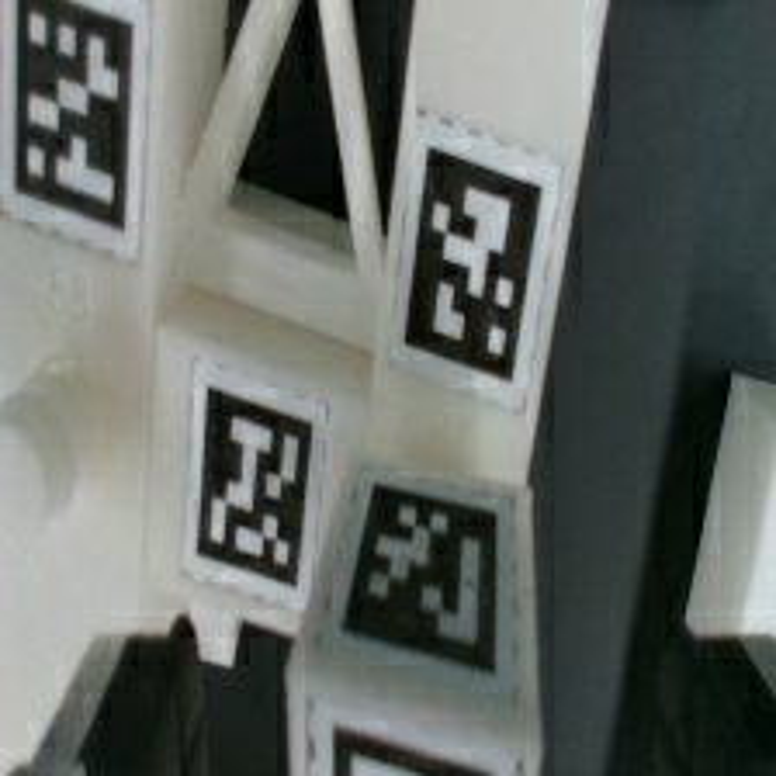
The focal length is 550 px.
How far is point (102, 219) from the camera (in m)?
0.10
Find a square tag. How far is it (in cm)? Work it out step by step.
Pixel: (258, 448)
Edge pixels: (191, 481), (319, 489)
Size in pixels = sqrt((319 - 191)^2 + (489 - 481)^2) = 128 px
True size: about 2.4 cm
Distance from the camera = focal length * true size / size in pixels = 550 * 2.4 / 128 = 10.3 cm
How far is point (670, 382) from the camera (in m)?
0.20
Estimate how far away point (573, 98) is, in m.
0.09
